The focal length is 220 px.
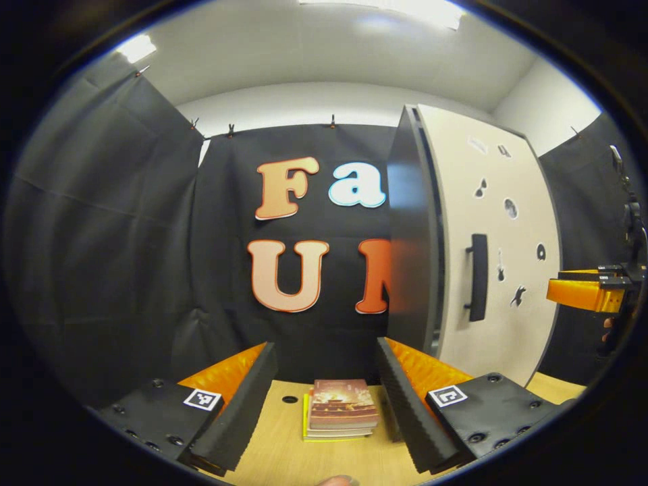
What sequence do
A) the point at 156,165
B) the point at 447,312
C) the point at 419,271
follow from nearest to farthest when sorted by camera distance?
the point at 447,312
the point at 419,271
the point at 156,165

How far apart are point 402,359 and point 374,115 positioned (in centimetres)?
219.4

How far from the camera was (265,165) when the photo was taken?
0.892 metres

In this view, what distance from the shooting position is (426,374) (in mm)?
82

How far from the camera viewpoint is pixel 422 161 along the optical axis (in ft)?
1.199

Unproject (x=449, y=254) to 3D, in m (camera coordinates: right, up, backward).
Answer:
(0.212, -0.023, -0.320)

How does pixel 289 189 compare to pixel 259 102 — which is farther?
pixel 259 102

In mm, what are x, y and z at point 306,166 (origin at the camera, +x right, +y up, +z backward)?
(-78, 378, -881)

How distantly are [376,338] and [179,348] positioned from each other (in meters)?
0.762

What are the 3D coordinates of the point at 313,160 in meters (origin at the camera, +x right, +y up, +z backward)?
(-0.046, 0.410, -0.887)

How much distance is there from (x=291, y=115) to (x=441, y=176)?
1.847m

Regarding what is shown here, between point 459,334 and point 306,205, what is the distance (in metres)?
0.709

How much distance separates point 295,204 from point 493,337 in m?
0.802

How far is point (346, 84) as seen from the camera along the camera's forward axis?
1708 millimetres

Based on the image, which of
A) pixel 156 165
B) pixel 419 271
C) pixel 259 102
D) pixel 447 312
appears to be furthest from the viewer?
pixel 259 102

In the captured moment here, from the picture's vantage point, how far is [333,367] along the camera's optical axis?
2.379 feet

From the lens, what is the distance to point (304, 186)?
85.1 cm

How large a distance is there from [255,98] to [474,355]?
258.0cm

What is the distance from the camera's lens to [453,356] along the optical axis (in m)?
0.283

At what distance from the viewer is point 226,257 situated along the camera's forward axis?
32.39 inches

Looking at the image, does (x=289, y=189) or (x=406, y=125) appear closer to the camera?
(x=406, y=125)

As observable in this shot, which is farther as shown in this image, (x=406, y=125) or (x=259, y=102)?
(x=259, y=102)

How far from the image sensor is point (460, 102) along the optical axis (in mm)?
1508
